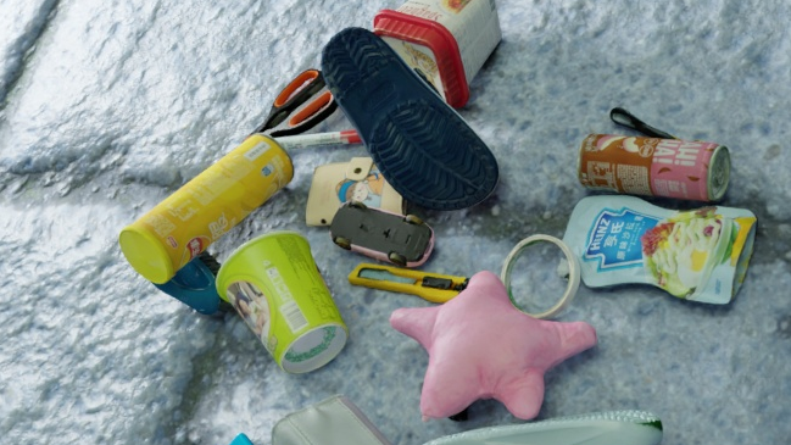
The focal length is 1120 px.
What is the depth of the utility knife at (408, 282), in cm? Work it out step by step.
Edges: (349, 274), (461, 291)
Physical size across the line of sight ~ 12.0 cm
Size in the image = sqrt((461 - 349)**2 + (291 - 274)**2) = 113 px
Distance from the camera = focal length * physical size / size in the image = 1120 * 12.0 / 113 = 118.9 cm
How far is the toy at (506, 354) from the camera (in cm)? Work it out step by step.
Edges: (393, 328), (594, 328)
Physical size across the line of sight ~ 19.2 cm
Size in the image = 594 - 393 = 201 px
Distance from the camera = focal length * physical size / size in the image = 1120 * 19.2 / 201 = 107.0 cm
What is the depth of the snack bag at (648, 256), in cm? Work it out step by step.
Edges: (563, 235), (751, 256)
Physical size across the line of sight ~ 18.7 cm
Size in the image = sqrt((751 - 563)**2 + (256 - 235)**2) = 189 px
Distance from the camera = focal length * physical size / size in the image = 1120 * 18.7 / 189 = 110.8 cm
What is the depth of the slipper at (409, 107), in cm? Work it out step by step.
Edges: (327, 42), (475, 205)
Physical size across the line of sight ~ 24.3 cm
Size in the image = sqrt((475 - 327)**2 + (205 - 42)**2) = 220 px
Distance from the camera = focal length * physical size / size in the image = 1120 * 24.3 / 220 = 123.7 cm
